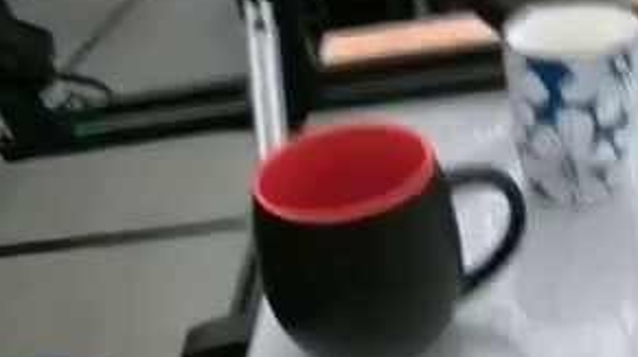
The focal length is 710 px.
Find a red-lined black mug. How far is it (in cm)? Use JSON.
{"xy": [367, 228], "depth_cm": 30.0}
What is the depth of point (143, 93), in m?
0.664
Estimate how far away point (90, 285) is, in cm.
201.0
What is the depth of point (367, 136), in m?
0.355
